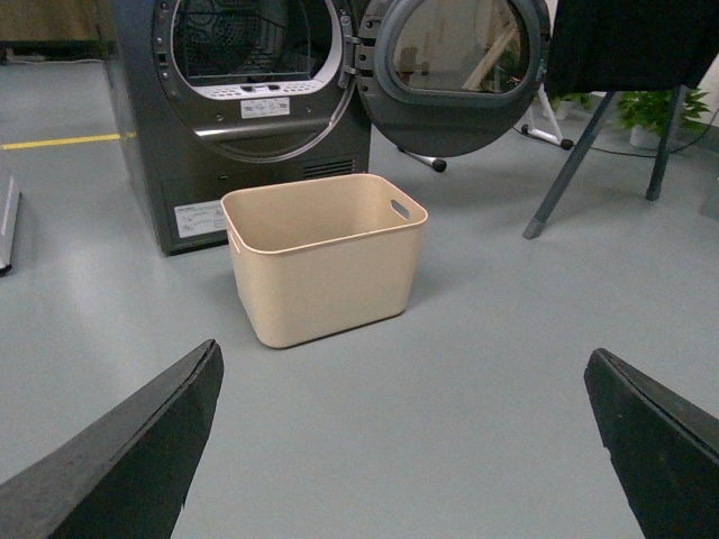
the camera and the point at (209, 151) more than 660 mm apart? Format: JSON
=> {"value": true}
How much distance separates the camera from the point at (161, 399)? (Unit: mm) Format: JSON
=> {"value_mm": 78}
For the point at (401, 250) and the point at (152, 401), how much farther from the camera is the first? (Unit: mm) Format: JSON
=> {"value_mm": 818}
Tell me how far into the scene the point at (389, 263) sits, measured from the camera. (Unit: mm) Format: JSON
=> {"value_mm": 900}
